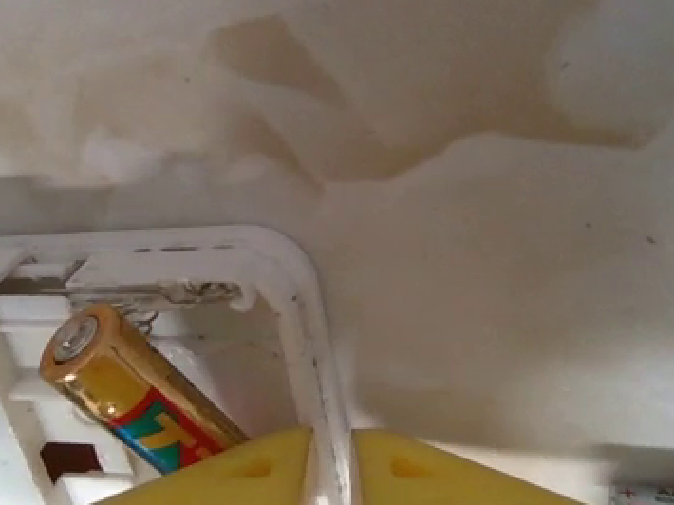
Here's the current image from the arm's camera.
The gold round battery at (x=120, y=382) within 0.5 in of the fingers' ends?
No.
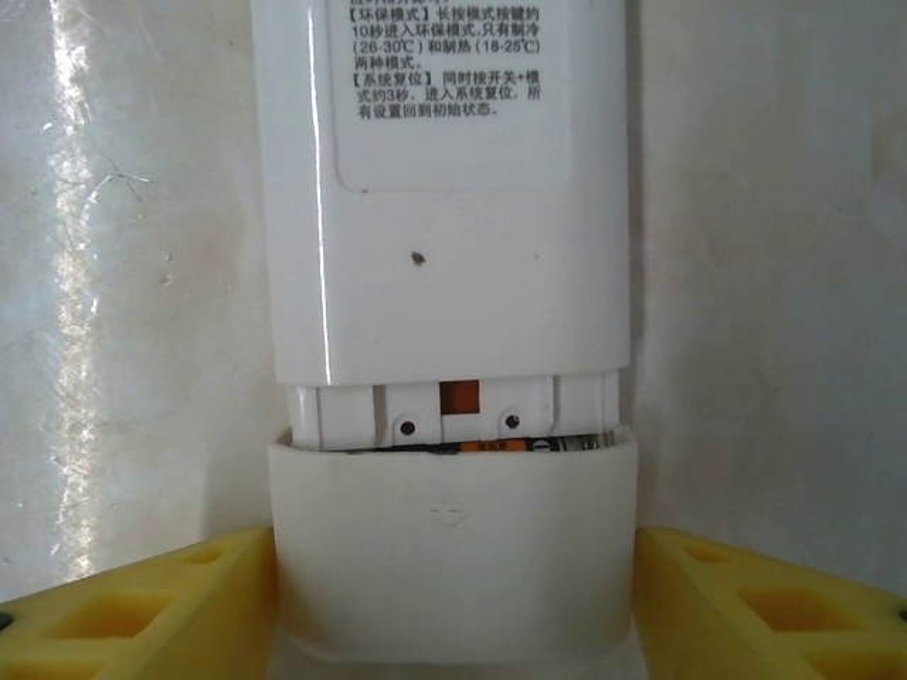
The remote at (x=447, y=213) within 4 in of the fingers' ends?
Yes.
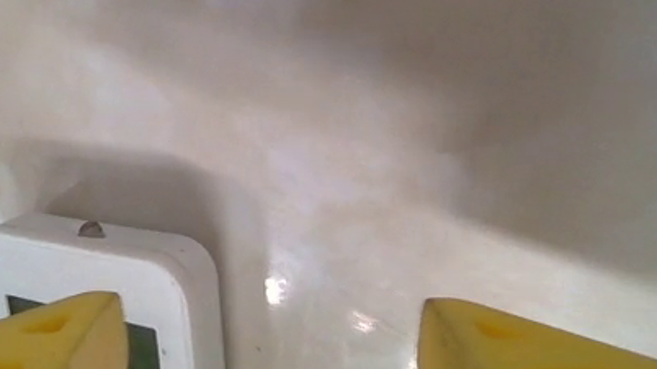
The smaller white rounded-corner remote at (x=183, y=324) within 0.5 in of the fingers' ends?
No.
